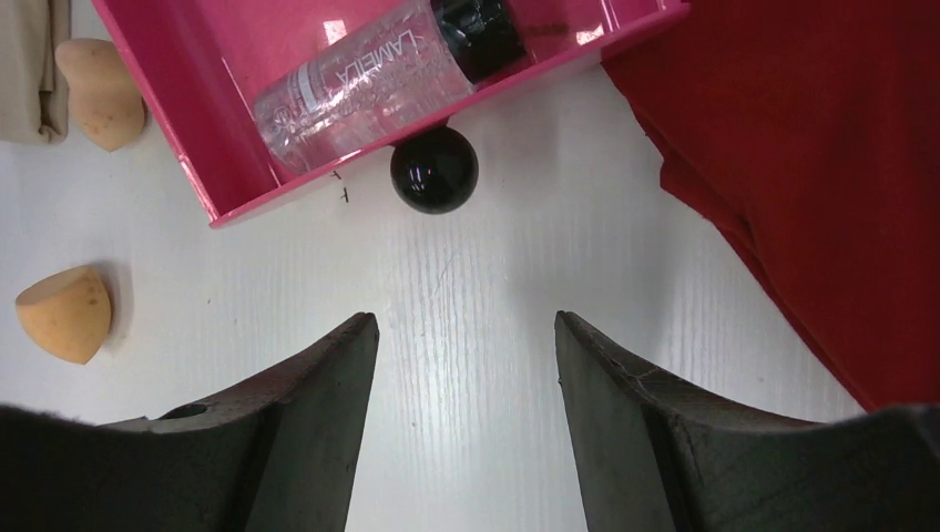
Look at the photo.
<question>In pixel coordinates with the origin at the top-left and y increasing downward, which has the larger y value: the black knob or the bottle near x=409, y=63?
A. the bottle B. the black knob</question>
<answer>B.</answer>
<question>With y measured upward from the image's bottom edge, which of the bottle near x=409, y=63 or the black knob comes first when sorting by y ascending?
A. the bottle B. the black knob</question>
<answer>B.</answer>
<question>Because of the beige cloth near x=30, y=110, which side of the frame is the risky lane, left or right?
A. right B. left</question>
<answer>B.</answer>
